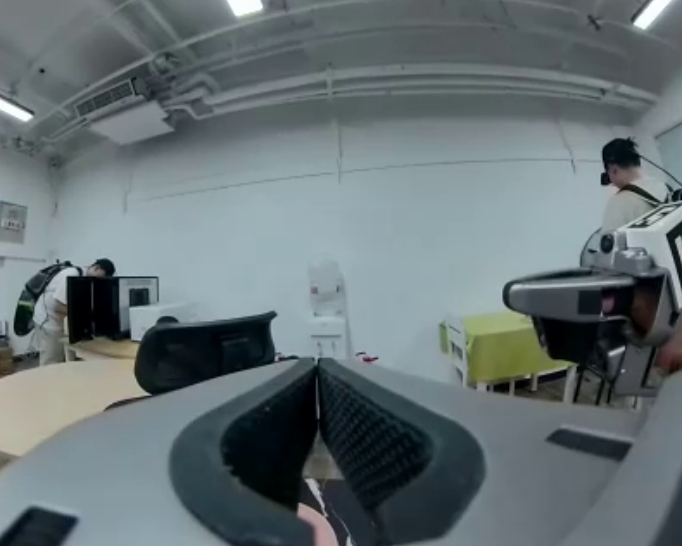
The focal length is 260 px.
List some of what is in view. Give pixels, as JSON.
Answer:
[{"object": "pink bowl", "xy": [320, 541]}]

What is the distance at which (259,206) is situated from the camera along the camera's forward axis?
7.466ft

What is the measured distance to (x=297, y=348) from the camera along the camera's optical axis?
2244 millimetres

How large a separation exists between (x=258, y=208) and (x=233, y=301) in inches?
35.42

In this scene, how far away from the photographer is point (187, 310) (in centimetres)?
190.7

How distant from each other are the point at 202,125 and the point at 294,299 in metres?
2.15

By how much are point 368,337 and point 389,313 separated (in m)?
0.27

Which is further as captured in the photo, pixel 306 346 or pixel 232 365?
pixel 306 346

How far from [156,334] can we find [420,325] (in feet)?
6.81

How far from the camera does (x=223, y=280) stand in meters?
2.29

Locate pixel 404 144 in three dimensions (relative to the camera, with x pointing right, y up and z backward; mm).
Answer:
(615, 1174, -2213)

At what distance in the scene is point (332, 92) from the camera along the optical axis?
1.82m

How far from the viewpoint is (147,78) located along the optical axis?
5.431 feet

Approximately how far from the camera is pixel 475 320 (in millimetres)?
1938

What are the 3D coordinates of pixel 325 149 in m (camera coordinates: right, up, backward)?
(-0.130, 1.150, -2.249)

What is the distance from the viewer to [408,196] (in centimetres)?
220.8

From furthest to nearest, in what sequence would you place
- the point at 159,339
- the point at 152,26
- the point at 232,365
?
the point at 152,26, the point at 232,365, the point at 159,339

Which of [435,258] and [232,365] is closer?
[232,365]
